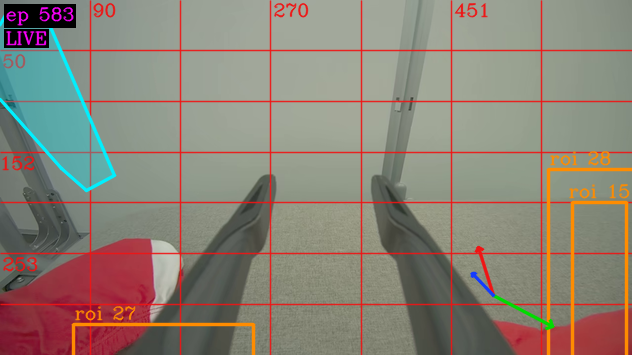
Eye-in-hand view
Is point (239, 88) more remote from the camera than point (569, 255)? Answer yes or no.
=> Yes.
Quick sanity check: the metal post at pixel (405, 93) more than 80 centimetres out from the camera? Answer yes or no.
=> No.
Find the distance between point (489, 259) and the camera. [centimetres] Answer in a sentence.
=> Looking through the camera, point (489, 259) is about 28.6 centimetres away.
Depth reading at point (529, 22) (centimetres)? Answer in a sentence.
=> The camera is separated from point (529, 22) by 56.9 centimetres.
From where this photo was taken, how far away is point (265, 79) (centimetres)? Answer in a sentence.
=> Judging by eye, point (265, 79) is 59.0 centimetres from the camera.
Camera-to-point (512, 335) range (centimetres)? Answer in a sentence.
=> Measured from the camera, point (512, 335) is 18.9 centimetres away.
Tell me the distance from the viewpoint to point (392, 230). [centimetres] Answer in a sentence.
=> Point (392, 230) is at a depth of 8.0 centimetres.
